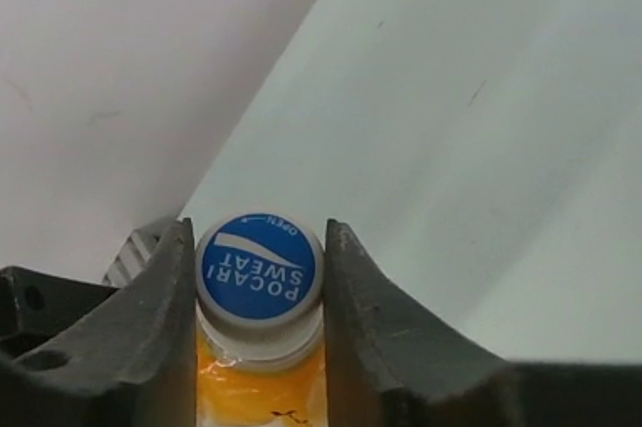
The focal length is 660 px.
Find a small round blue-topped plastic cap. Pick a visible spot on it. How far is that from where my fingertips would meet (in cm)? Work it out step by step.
Where the fingertips would meet: at (267, 235), depth ≈ 14.9 cm
Small round blue-topped plastic cap: at (258, 258), depth ≈ 12.6 cm
Forward = object depth − fingertip depth = 12.6 − 14.9 = -2.3 cm
Right of the fingertips ≈ -0.1 cm
Down from the fingertips ≈ 0.2 cm
Total distance = √(forward² + right² + down²) = √((-2.3)² + (-0.1)² + 0.2²) = 2.3 cm
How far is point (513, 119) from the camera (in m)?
0.503
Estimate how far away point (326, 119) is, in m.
0.644
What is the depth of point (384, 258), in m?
0.546
